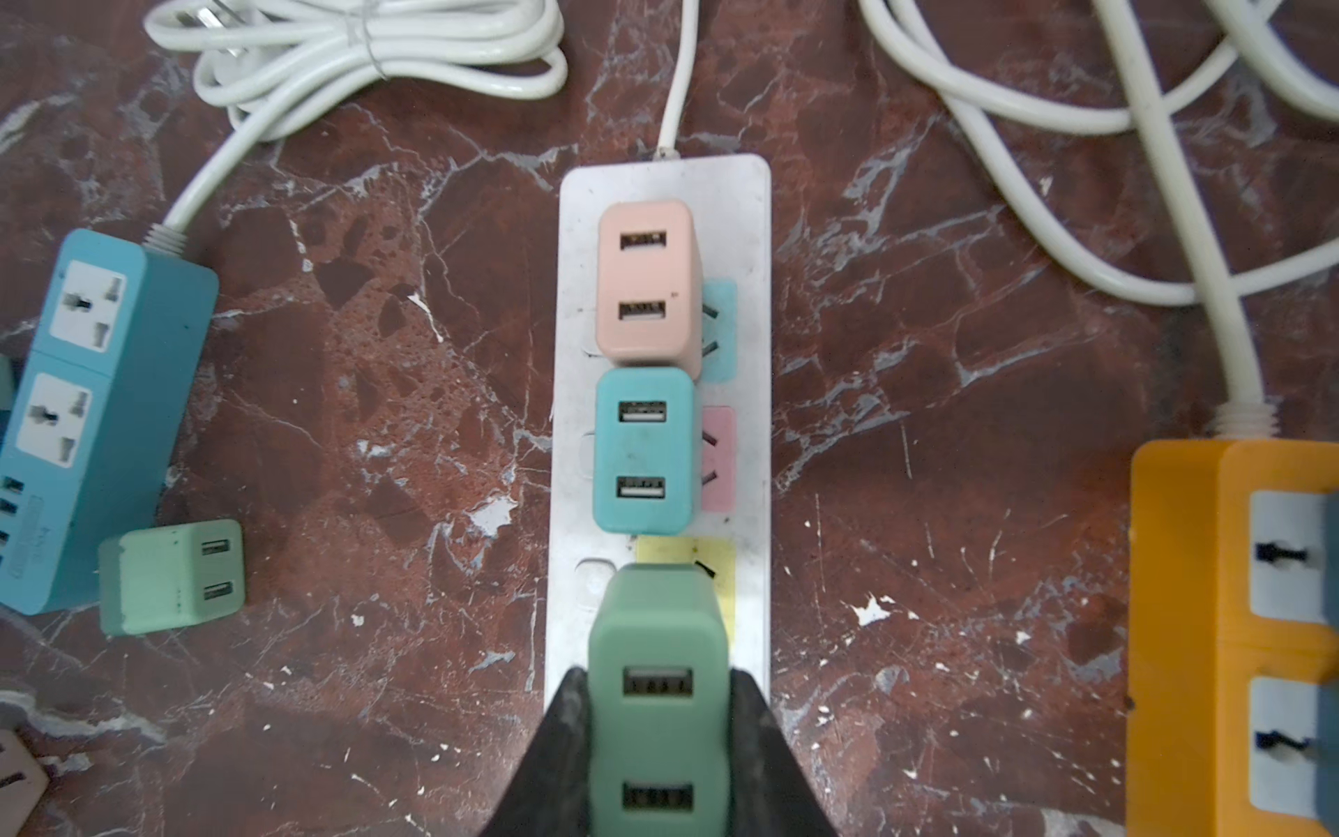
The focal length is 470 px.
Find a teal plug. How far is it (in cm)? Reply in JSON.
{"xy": [648, 411], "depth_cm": 12.6}
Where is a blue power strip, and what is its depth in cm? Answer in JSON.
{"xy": [109, 373], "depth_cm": 20.7}
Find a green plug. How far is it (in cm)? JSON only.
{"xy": [169, 570], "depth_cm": 20.0}
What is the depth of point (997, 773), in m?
0.17
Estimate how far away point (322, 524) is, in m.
0.22
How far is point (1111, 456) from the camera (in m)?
0.17
